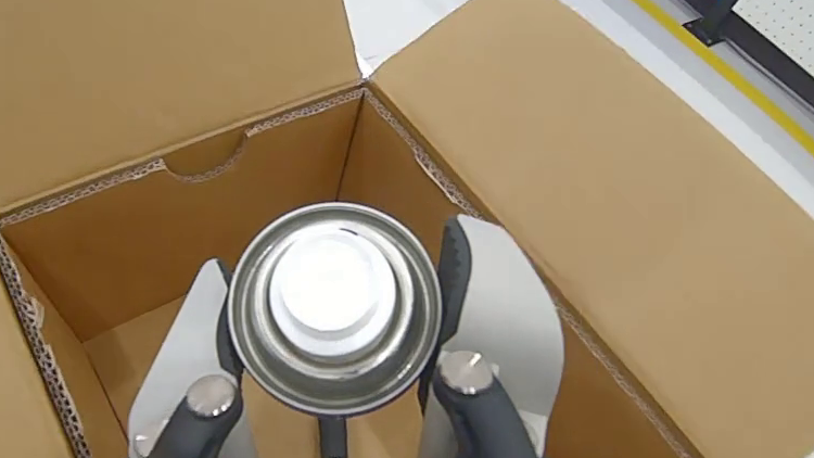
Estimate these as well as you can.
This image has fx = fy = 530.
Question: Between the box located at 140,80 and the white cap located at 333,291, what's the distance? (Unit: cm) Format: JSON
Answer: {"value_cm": 22.0}

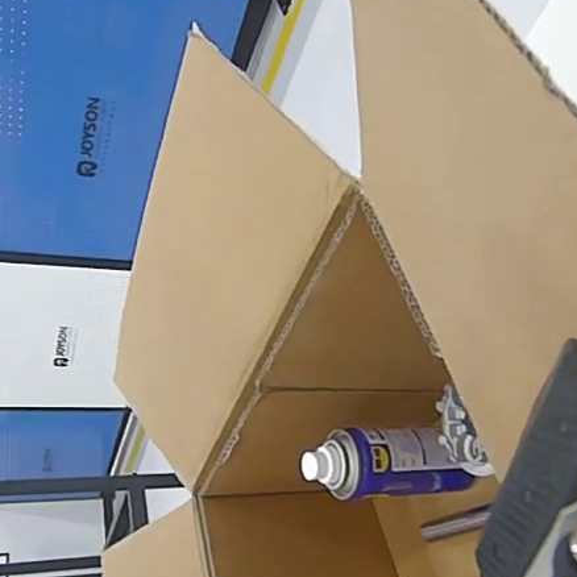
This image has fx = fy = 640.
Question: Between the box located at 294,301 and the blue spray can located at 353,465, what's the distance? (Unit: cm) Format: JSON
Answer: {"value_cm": 11.3}

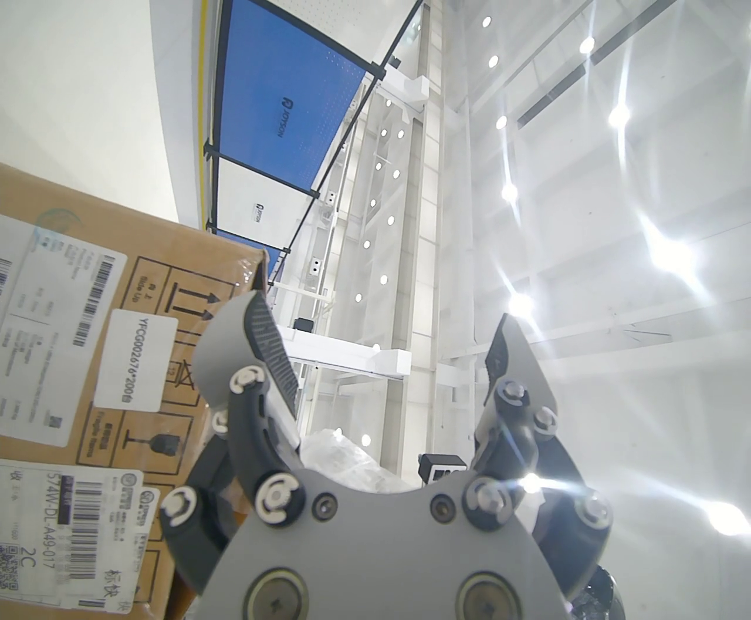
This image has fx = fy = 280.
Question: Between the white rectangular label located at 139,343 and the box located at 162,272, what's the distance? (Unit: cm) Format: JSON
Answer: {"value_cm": 3.6}

